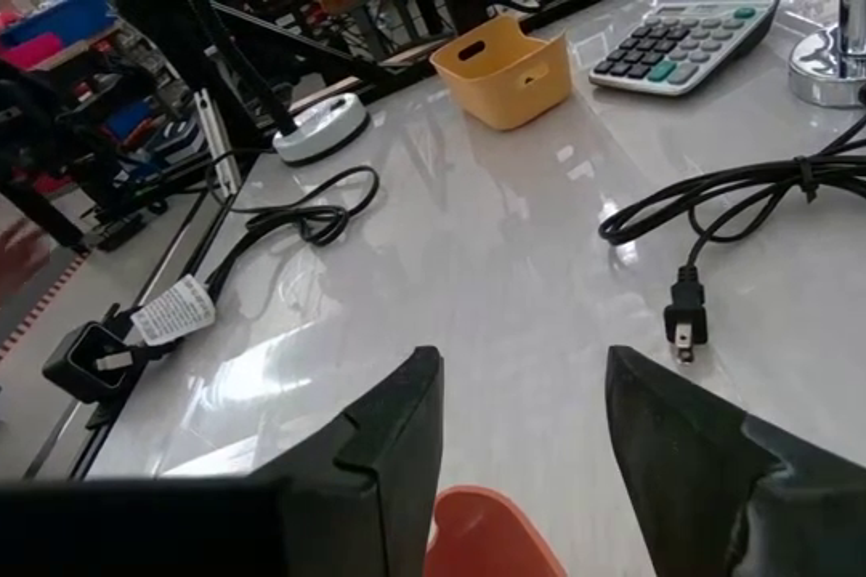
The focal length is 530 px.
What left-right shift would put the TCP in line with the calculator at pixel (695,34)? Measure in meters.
Maybe 0.169 m to the right.
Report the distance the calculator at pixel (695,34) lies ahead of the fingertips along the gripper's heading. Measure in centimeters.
It's 40.3 cm.
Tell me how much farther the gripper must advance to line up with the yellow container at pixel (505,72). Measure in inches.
Roughly 15.7 in.
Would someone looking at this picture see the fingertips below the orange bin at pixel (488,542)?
No.
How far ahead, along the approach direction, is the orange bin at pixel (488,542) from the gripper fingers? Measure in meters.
0.046 m ahead.
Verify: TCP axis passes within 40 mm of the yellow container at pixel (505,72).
no
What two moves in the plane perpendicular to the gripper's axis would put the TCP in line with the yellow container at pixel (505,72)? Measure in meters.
It's 0.006 m to the right and 0.070 m up in the gripper's frame.
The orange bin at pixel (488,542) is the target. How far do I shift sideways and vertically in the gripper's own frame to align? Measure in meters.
To line the gripper up with the orange bin at pixel (488,542) in its own frame, it should move 0.010 m to the left and 0.093 m down.
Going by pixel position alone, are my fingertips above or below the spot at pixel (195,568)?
The fingertips appear above the spot at pixel (195,568) in the image.
